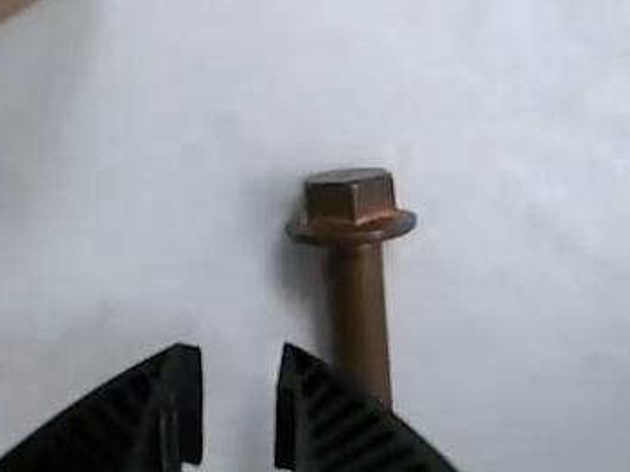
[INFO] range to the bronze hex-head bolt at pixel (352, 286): 5.4 in
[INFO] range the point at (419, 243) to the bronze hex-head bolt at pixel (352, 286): 0.7 in
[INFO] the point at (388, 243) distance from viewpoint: 5.8 in
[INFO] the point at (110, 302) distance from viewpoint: 5.6 in
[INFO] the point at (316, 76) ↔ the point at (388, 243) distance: 1.3 in
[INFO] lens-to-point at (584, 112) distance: 6.0 in
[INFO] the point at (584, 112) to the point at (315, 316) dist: 2.4 in
